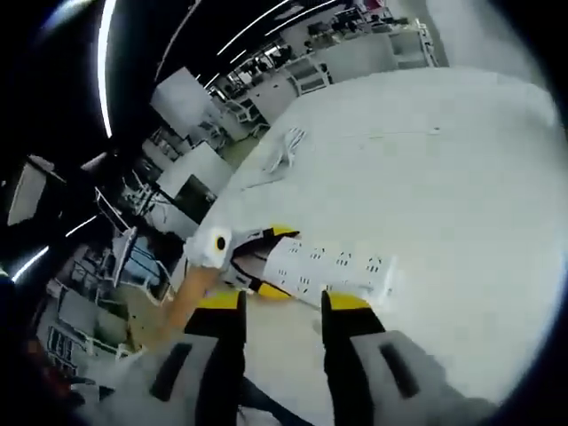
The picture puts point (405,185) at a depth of 0.9 feet.
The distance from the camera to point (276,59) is 10.8 feet.
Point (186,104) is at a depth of 9.7 feet.
